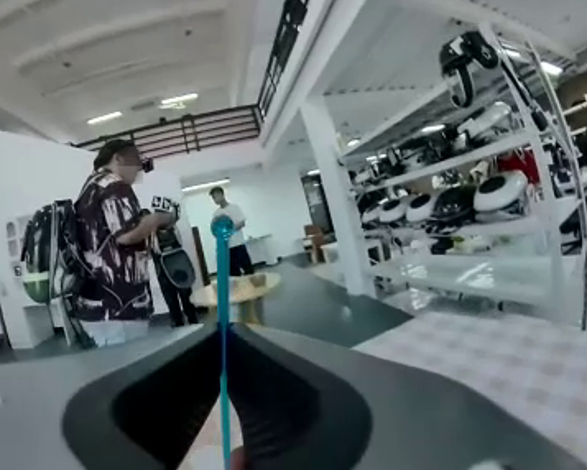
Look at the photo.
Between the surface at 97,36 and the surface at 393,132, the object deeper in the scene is the surface at 97,36.
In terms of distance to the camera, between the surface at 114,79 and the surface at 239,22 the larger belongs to the surface at 114,79.
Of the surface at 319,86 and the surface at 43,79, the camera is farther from the surface at 43,79.
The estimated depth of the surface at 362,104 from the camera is 3.9 m.
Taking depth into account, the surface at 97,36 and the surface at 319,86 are 5.6 m apart.
